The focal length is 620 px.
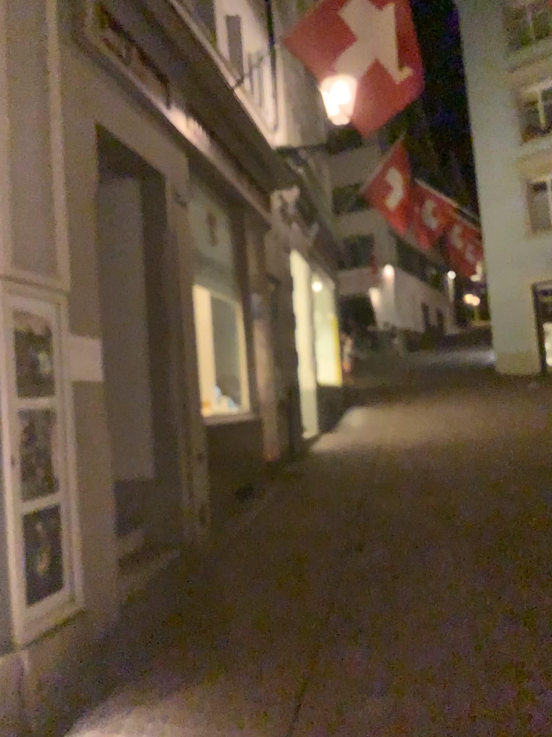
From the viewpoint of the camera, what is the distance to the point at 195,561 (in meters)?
4.66

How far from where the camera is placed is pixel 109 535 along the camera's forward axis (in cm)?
381

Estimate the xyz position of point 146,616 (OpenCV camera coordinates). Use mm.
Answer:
(-767, 1529, 3742)

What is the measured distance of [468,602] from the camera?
365 cm

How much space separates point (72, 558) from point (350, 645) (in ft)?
4.95

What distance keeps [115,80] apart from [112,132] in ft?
1.27

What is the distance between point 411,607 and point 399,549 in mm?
988

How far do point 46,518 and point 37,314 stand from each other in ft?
3.20

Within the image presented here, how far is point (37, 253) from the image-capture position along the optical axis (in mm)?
2996

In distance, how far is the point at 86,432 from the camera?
3.41 metres

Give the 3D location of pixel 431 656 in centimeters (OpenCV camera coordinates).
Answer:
(77, 146, 309)

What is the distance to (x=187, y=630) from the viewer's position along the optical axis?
11.7 ft

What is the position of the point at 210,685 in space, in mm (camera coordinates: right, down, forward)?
(-310, 1548, 2982)

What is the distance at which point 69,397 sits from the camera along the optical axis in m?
3.19

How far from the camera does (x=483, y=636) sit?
3242 millimetres

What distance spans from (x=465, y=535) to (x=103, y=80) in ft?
13.8

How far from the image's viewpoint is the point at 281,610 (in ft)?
12.4

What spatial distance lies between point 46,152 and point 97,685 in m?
2.63
